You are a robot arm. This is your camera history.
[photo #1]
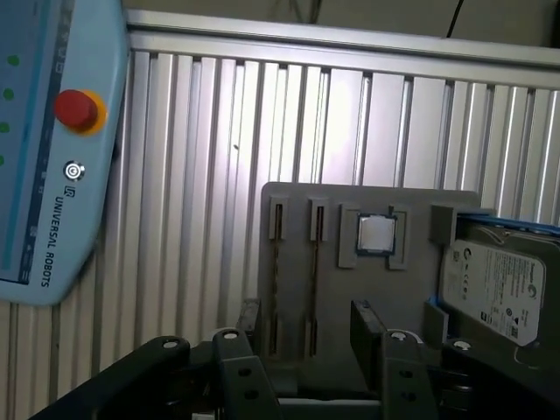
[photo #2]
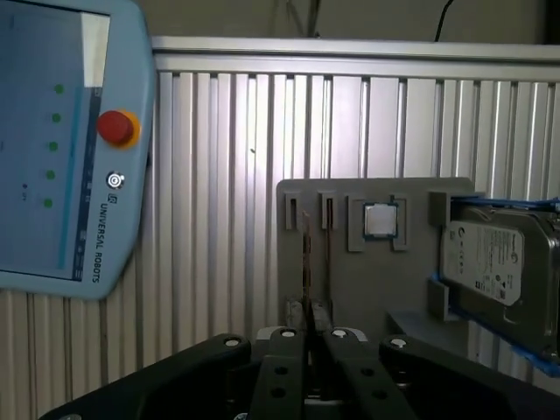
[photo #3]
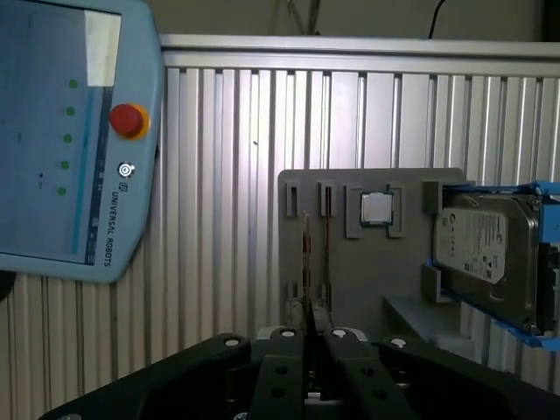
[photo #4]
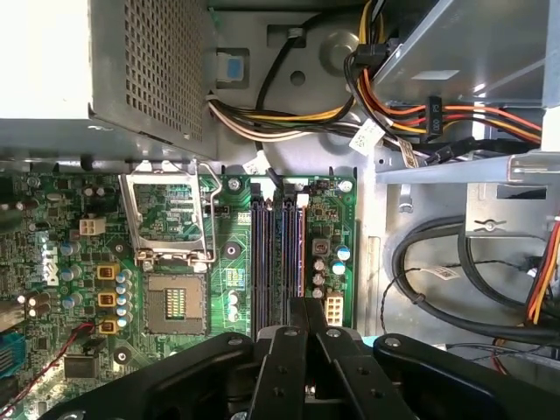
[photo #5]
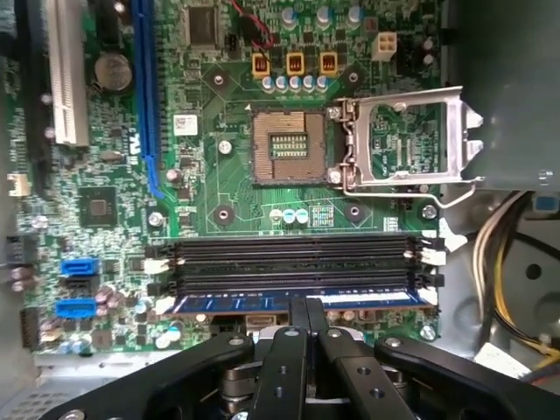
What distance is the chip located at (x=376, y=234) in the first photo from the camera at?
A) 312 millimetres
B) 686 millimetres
A

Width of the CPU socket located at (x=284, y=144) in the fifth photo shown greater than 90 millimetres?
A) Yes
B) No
B

